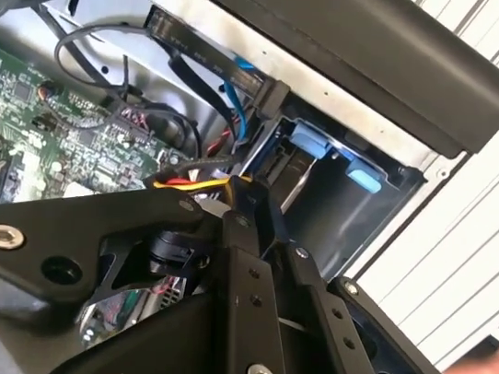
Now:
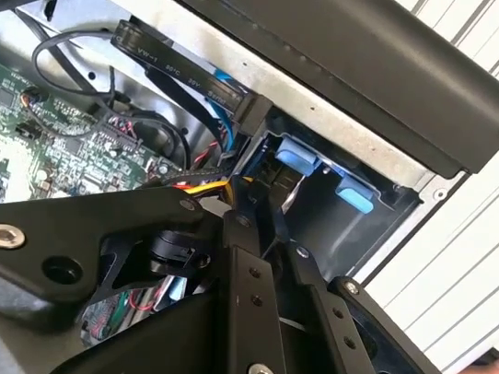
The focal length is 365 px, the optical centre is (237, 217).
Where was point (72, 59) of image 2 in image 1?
[86, 54]
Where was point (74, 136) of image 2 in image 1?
[87, 129]
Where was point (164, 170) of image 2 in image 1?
[174, 161]
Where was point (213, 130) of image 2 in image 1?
[227, 118]
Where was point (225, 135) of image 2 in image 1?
[237, 124]
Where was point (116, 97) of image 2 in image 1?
[129, 90]
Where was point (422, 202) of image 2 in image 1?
[426, 181]
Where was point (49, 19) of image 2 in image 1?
[72, 14]
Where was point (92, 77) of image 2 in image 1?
[105, 71]
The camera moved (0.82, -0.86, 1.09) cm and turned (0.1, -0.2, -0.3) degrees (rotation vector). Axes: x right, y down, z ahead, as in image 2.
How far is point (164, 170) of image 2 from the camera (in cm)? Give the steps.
Same point in image 1: (174, 161)
Lens distortion: small
Corrected for the turn = (174, 161) rotated by (-0.1, 0.2, 0.3) degrees = (176, 161)
Parallax in x = 176 − 164 = 12 px
Pixels from centre = 176 − 237 = -61 px
Depth = (focal length × move right − pixels from centre × move ahead) ÷ parallax = (365 × 0.82 − (-61) × 1.09) ÷ 12 = (299.3 − (-66.49)) ÷ 12 = 365.79 ÷ 12 = 30.5 cm
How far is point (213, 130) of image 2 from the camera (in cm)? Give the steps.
Same point in image 1: (227, 118)
Lens distortion: small
Corrected for the turn = (227, 118) rotated by (-0.1, 0.2, 0.3) degrees = (229, 119)
Parallax in x = 229 − 213 = 16 px
Pixels from centre = 229 − 237 = -8 px
Depth = (focal length × move right − pixels from centre × move ahead) ÷ parallax = (365 × 0.82 − (-8) × 1.09) ÷ 16 = (299.3 − (-8.72)) ÷ 16 = 308.02 ÷ 16 = 19.3 cm
